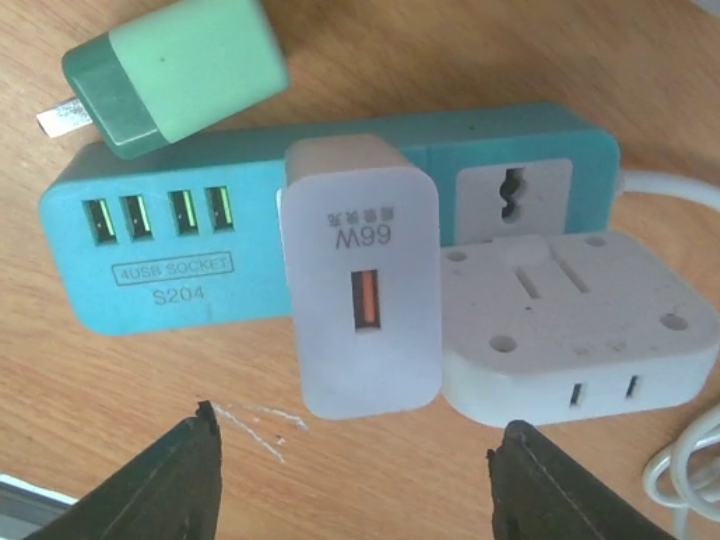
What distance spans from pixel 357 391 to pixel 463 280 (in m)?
0.045

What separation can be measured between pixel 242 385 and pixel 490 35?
0.497ft

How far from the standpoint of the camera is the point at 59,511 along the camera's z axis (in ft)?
0.802

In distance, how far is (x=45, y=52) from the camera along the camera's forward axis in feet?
0.481

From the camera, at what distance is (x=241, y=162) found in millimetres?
141

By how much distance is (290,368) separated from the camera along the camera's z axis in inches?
8.39

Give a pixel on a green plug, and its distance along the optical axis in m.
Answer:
(176, 62), 0.116 m

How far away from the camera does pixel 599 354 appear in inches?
4.59

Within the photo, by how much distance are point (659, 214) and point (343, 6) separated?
0.446ft

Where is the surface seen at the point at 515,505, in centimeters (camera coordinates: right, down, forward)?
(2.3, 3.5, 8.3)

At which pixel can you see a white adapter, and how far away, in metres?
[582,321], 0.126 metres

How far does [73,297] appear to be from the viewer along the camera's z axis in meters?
0.151

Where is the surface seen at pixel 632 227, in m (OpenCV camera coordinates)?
(0.100, -0.016, 0.202)

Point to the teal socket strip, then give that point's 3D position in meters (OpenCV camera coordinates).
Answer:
(176, 265), at (-0.050, -0.001, 0.151)

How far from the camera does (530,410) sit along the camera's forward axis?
0.116 m

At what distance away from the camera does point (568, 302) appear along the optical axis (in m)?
0.132

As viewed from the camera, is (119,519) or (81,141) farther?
(81,141)

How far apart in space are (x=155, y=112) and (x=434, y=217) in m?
0.066

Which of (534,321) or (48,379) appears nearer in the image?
(534,321)

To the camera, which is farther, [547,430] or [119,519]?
[547,430]
